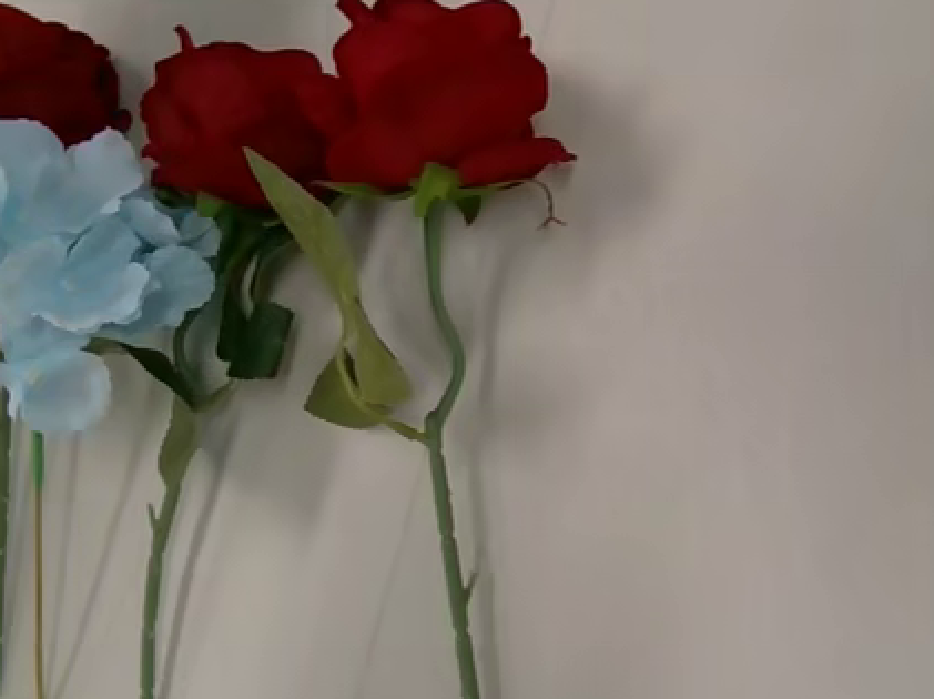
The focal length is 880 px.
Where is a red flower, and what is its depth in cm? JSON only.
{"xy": [411, 85], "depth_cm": 25.9}
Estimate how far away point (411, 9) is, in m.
0.26
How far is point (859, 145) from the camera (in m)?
0.26
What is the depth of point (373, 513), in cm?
33.9
